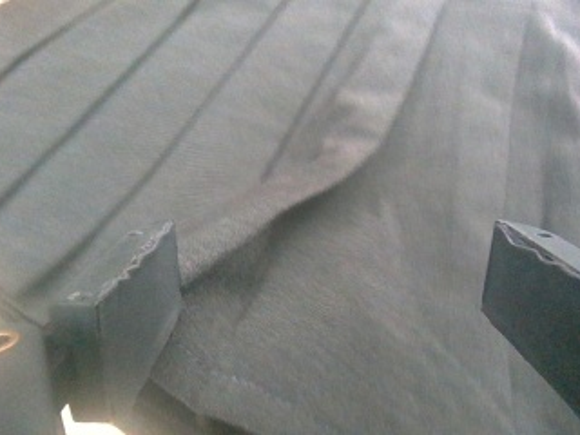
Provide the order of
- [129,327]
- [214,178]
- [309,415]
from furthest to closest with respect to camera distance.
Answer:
[214,178], [309,415], [129,327]

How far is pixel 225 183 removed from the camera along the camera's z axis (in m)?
0.199

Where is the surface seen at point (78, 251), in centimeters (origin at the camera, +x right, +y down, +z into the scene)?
(-9.6, 1.5, 18.0)

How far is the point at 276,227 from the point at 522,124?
0.155m

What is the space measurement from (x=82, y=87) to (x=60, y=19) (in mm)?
73

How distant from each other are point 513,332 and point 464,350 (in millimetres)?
87

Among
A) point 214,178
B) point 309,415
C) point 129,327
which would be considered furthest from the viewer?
point 214,178

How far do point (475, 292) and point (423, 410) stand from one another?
0.057 metres

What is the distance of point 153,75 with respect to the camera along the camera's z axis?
0.779 ft

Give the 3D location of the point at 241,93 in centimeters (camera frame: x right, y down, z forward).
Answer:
(-2.8, -7.2, 22.8)

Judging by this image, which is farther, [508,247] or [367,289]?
[367,289]

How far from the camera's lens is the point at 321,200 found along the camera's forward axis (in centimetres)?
19.3

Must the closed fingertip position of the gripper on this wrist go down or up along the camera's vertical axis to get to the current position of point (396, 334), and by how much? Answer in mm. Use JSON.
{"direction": "down", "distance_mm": 42}

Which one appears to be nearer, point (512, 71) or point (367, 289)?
point (367, 289)

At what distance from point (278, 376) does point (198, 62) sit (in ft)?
0.615

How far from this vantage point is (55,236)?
7.23 inches

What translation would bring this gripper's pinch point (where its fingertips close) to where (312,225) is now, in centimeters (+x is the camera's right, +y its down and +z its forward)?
(0.0, -0.3, 7.5)

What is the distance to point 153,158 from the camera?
20.6 cm

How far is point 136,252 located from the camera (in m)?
0.080

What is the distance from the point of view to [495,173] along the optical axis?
204mm

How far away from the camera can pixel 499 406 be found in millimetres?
147

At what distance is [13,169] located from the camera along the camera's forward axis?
0.665ft

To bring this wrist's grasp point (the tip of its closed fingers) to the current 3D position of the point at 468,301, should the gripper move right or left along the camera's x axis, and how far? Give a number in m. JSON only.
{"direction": "right", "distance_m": 0.067}

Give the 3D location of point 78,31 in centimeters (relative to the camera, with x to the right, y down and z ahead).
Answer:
(-14.0, -12.3, 26.1)

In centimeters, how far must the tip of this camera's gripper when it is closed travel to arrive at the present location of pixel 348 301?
6.5

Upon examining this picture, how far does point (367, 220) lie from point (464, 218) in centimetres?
4.8

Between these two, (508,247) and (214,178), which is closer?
(508,247)
